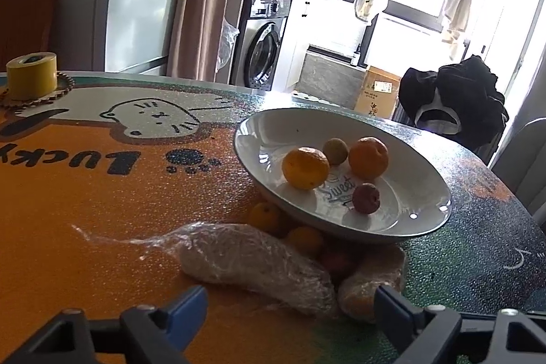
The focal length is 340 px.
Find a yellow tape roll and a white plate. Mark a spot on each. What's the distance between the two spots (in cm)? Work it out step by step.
Yellow tape roll: at (32, 73), depth ≈ 32.4 cm
White plate: at (414, 192), depth ≈ 31.6 cm
Gap in the image plane ≈ 49.2 cm
Depth gap = 32.4 - 31.6 = 0.8 cm
Total distance = sqrt(gap in the image plane^2 + depth gap^2) = sqrt(49.2^2 + 0.8^2) = 49.2 cm
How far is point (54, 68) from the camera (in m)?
0.360
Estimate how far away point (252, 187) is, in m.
0.295
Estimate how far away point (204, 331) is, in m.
0.177
